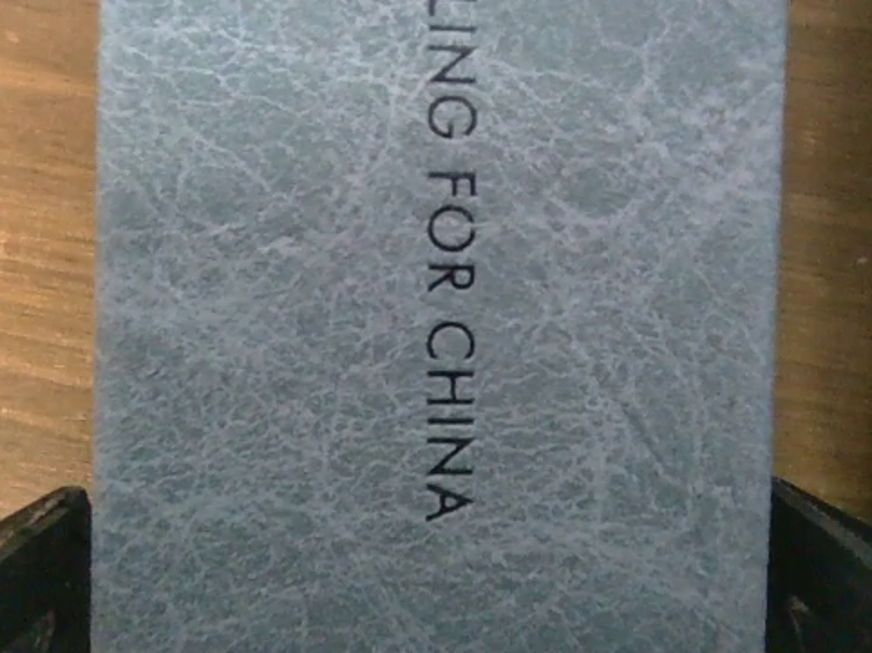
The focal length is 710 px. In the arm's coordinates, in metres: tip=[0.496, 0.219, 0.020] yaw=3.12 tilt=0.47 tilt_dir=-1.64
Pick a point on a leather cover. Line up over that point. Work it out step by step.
Leather cover: pixel (442, 96)
Where the gripper would land: (419, 522)
Offset right in the picture ≈ 0.002 m
Offset up in the picture ≈ 0.049 m
Picture right, in the arm's axes = (cos(yaw), sin(yaw)) = (cos(3.12), sin(3.12)) = (-1.000, 0.022)
Picture up, in the arm's axes = (-sin(yaw), cos(yaw)) = (-0.022, -1.000)
Move = offset right * picture right + offset up * picture up = 0.002 * (-1.000, 0.022) + 0.049 * (-0.022, -1.000) = (-0.003, -0.049) m
Goal = tip + move = (0.496, 0.219) + (-0.003, -0.049) = (0.493, 0.170) m
Distance to move = sqrt((-0.003)^2 + (-0.049)^2) = 0.049 m
Lined up before moving (within 0.02 m)? 0.049 >= 0.02, so no
